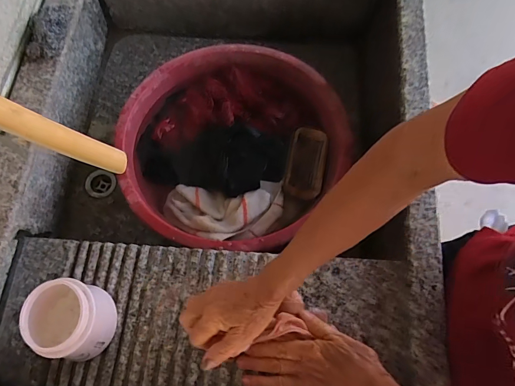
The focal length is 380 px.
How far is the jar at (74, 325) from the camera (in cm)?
49.3
